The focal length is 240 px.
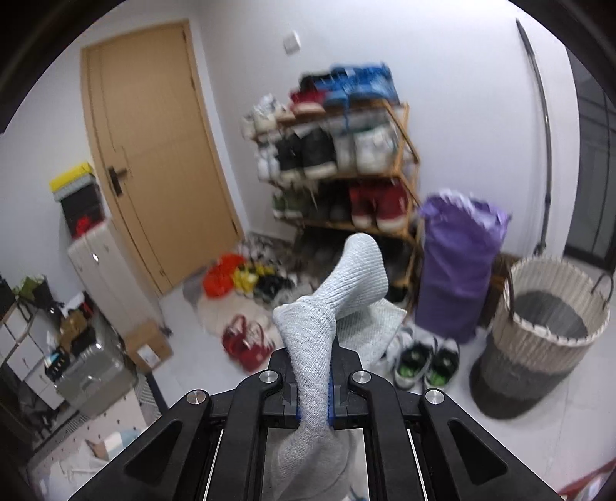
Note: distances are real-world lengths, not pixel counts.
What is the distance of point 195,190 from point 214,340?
1.058 m

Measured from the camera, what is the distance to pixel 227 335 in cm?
88.0

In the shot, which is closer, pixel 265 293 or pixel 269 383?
pixel 269 383

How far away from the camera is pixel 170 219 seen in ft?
4.506

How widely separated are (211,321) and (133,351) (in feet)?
1.562

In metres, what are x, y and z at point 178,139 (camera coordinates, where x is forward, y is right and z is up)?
(1.238, -0.944, 0.865)

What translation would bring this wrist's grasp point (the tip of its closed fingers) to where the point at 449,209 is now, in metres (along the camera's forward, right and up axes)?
(0.411, 0.344, 0.187)

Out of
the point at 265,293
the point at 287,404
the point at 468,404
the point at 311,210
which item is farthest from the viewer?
the point at 265,293

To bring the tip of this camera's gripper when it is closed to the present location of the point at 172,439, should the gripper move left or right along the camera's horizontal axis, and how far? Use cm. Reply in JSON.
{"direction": "left", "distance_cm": 4.5}

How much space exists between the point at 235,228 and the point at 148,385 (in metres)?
1.323

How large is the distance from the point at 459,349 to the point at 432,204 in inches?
20.54

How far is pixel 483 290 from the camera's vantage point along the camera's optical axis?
1.912ft

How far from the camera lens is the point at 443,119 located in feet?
1.770

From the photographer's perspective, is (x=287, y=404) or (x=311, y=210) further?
(x=311, y=210)

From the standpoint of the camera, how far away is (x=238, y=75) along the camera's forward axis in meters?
1.008

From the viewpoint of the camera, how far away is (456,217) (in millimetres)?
527

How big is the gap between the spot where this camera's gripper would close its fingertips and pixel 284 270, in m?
1.187

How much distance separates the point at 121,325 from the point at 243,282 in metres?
0.744

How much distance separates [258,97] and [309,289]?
1.075m

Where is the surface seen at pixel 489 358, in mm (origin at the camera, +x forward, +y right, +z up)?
(468, 456, -243)

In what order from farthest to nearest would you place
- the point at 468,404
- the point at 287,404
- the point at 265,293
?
1. the point at 265,293
2. the point at 468,404
3. the point at 287,404

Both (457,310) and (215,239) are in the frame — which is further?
(215,239)

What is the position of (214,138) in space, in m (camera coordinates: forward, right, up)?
(1.423, -0.751, 0.932)

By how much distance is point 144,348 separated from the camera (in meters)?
0.873

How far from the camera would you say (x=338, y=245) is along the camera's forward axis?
3.160 ft

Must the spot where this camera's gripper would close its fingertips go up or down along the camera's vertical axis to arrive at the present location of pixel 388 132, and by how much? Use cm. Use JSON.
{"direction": "up", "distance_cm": 38.0}

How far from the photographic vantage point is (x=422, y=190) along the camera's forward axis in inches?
29.05
